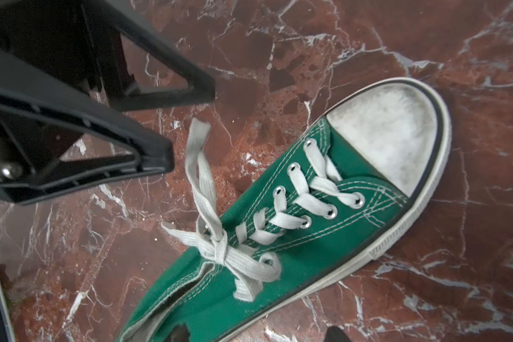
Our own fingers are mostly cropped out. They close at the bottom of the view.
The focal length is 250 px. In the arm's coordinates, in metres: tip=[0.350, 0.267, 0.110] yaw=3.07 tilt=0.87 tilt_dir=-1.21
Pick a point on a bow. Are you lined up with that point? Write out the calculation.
Bow: at (220, 249)
Where the gripper would land, going straight down: (311, 309)
Offset right in the picture ≈ -0.037 m
Offset up in the picture ≈ 0.035 m
Picture right, in the arm's axes = (cos(yaw), sin(yaw)) = (cos(3.07), sin(3.07)) = (-0.997, 0.072)
Picture up, in the arm's axes = (-sin(yaw), cos(yaw)) = (-0.072, -0.997)
Move = offset right · picture right + offset up · picture up = -0.037 · (-0.997, 0.072) + 0.035 · (-0.072, -0.997) = (0.034, -0.038) m
New position = tip + move = (0.350, 0.267) + (0.034, -0.038) = (0.384, 0.229) m
Distance to move = √(0.034² + (-0.038)²) = 0.051 m
Lined up (within 0.02 m)? 0.051 ≥ 0.02, so no
